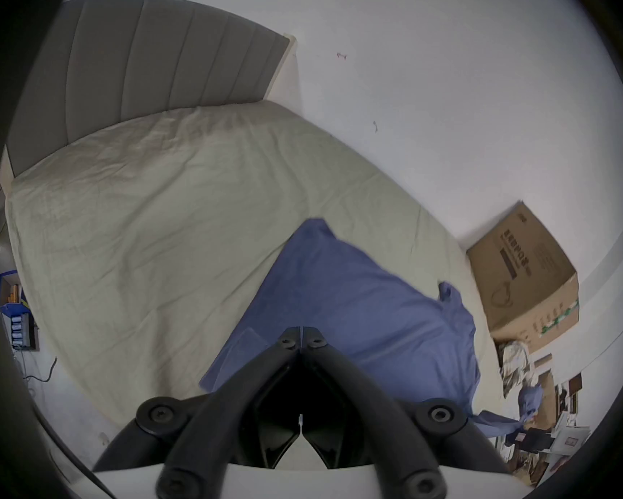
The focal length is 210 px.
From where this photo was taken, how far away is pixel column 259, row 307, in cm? Depth: 25.9 centimetres.
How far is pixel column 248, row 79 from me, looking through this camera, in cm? That's 63.5 centimetres.
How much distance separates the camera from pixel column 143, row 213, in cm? It's about 23.6 centimetres away.
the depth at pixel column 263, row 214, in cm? I'd say 36.1 centimetres.
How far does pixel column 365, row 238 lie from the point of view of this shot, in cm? The camera is 48.9 centimetres from pixel column 365, row 238.
